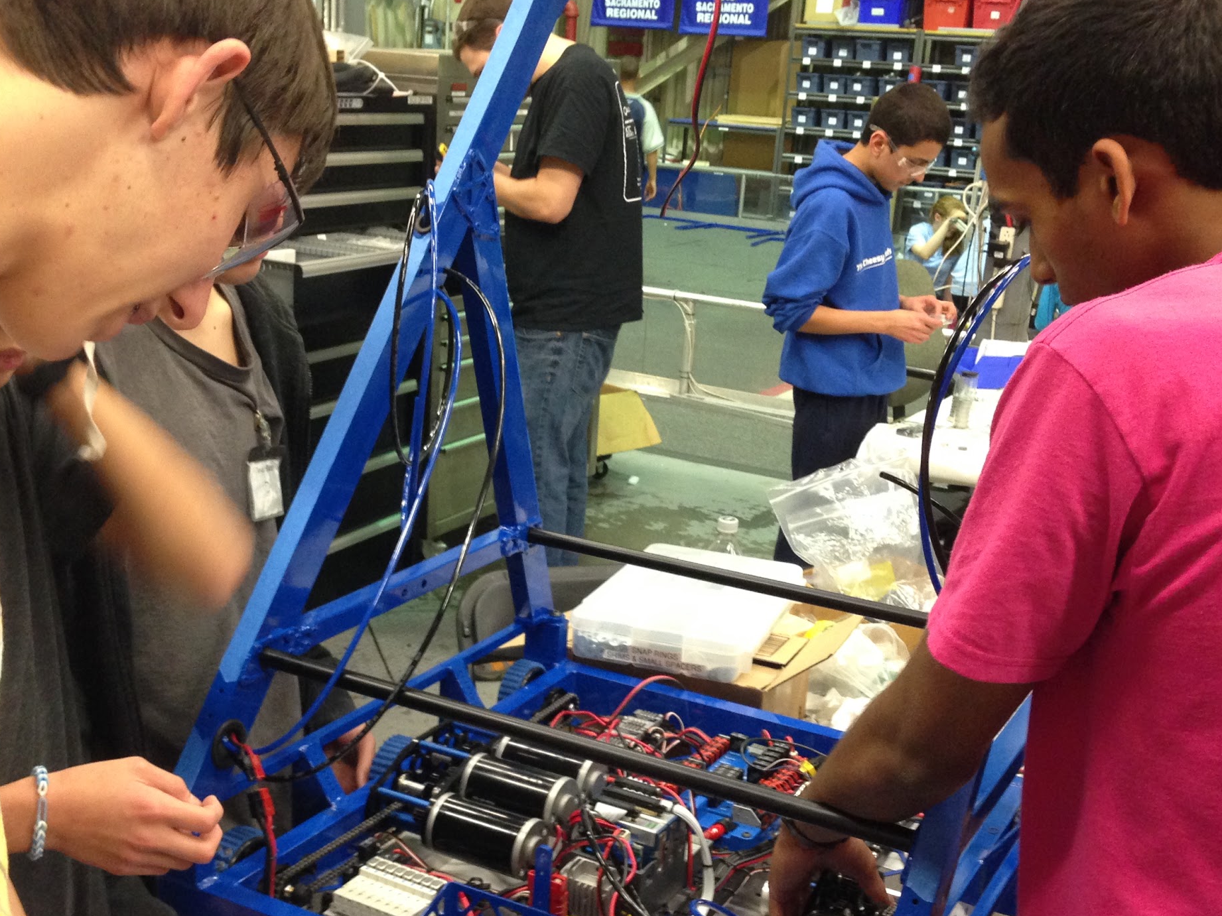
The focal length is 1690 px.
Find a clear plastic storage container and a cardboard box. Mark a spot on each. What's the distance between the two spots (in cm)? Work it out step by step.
Clear plastic storage container: pixel (681, 617), depth ≈ 223.9 cm
Cardboard box: pixel (787, 668), depth ≈ 222.9 cm
Difference across the image ≈ 15.3 cm
Depth difference = 223.9 - 222.9 = 1.0 cm
Straight-line distance = √(difference across the image² + depth difference²) = √(15.3² + 1.0²) = 15.3 cm
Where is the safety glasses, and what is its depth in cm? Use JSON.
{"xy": [264, 208], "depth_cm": 110.4}
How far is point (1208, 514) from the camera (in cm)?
115.4
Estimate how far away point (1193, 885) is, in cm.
120.5
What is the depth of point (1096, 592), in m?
1.203
